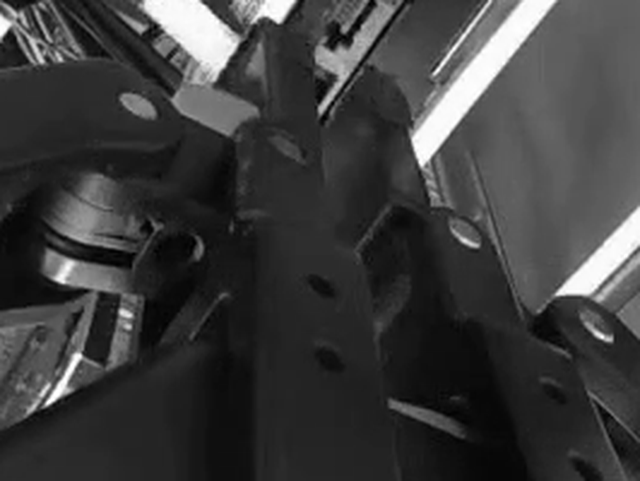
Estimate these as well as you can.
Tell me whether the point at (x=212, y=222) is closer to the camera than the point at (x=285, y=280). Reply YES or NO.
NO
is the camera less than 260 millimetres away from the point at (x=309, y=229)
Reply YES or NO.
YES
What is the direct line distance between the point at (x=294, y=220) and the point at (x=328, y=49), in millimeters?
83 millimetres
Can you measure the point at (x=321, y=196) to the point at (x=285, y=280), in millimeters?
25 millimetres
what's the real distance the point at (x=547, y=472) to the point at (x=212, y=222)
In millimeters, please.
47 millimetres
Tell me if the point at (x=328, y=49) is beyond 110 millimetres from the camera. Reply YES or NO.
YES
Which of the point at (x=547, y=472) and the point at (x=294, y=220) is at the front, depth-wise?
The point at (x=547, y=472)
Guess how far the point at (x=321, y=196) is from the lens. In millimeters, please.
113 millimetres
